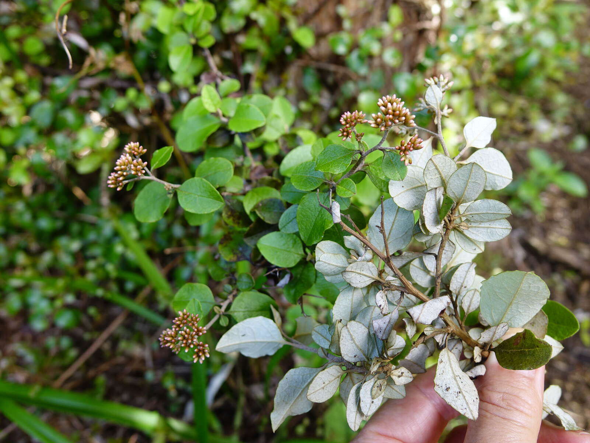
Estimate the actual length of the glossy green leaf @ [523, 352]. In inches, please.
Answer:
0.6
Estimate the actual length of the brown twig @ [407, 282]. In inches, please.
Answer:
2.3
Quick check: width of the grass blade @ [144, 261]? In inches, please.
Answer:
0.3
